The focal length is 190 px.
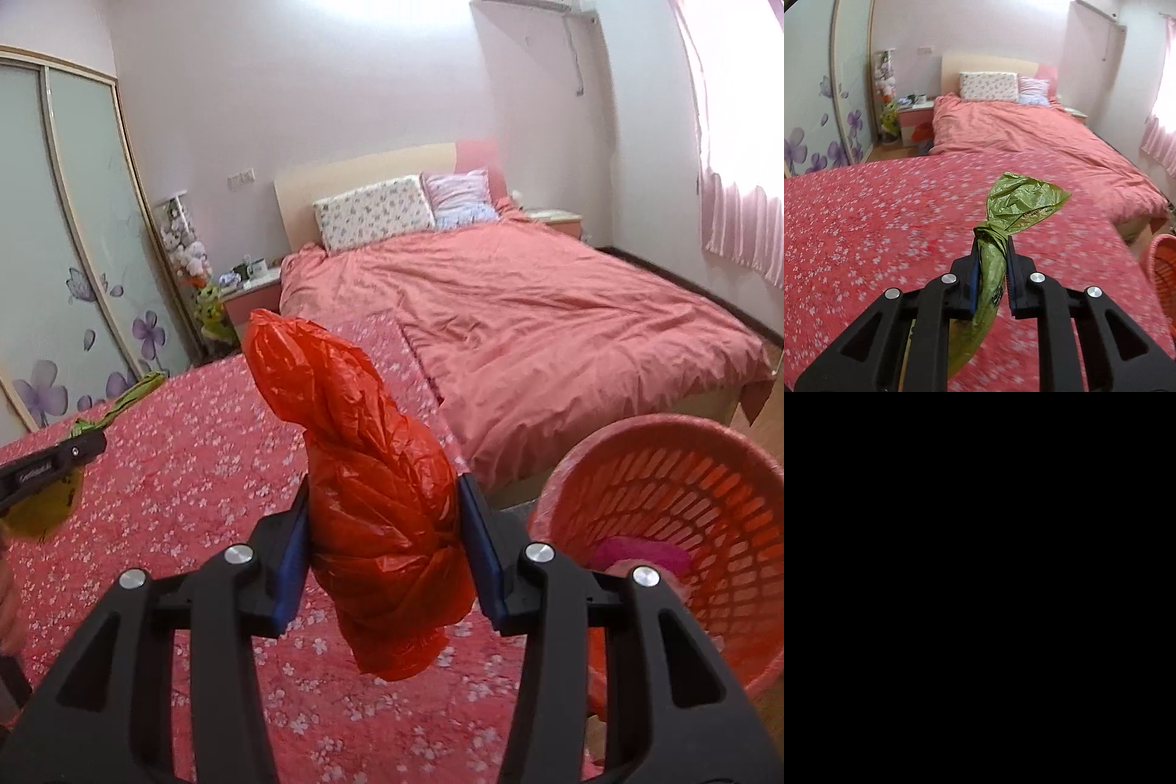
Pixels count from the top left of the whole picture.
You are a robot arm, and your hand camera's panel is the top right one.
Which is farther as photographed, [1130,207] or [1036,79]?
[1036,79]

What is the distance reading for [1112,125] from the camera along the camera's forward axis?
227.0 centimetres

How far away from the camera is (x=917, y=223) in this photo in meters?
0.280

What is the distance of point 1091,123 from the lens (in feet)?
8.528

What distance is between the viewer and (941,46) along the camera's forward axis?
1594 mm

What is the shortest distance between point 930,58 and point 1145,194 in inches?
94.92

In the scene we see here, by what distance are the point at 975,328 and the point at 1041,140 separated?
127.5cm

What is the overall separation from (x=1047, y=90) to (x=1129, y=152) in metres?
1.538

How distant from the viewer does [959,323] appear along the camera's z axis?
0.255 ft

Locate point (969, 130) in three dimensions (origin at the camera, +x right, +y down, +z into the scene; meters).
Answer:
(-0.075, -0.445, 1.219)

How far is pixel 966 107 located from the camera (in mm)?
1655

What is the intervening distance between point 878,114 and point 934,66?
891mm

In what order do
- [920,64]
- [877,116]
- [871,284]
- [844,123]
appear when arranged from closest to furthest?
[871,284]
[844,123]
[920,64]
[877,116]

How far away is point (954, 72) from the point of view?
1.771m

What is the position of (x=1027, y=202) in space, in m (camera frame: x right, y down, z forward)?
(0.034, 0.005, 0.130)

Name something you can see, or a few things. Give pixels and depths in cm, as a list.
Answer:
- red floral-covered desk (843, 229): 25.2 cm
- crumpled olive-green plastic bag (1018, 202): 13.1 cm

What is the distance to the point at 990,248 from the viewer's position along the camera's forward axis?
0.103 metres

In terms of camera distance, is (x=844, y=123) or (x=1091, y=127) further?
(x=1091, y=127)
